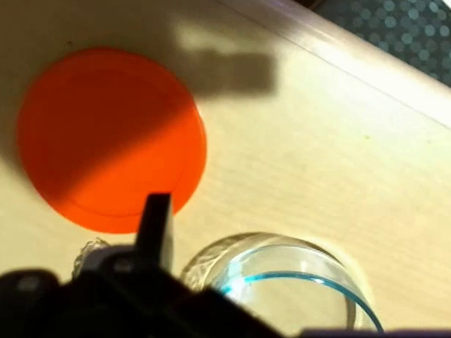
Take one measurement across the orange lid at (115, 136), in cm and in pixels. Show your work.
Actual span ≈ 14.9 cm
Edges: (29, 178), (192, 99)
Apparent span = √((192 - 29)² + (178 - 99)²) = 181 px
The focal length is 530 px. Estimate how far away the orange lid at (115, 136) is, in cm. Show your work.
Distance from the camera = focal length × actual span / apparent span = 530 × 14.9 / 181 = 43.6 cm
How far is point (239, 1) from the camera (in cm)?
40.3
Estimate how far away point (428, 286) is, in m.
0.458
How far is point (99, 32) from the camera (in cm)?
41.5
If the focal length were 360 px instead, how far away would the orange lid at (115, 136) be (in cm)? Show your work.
Distance from the camera = focal length × actual span / apparent span = 360 × 14.9 / 181 = 29.6 cm
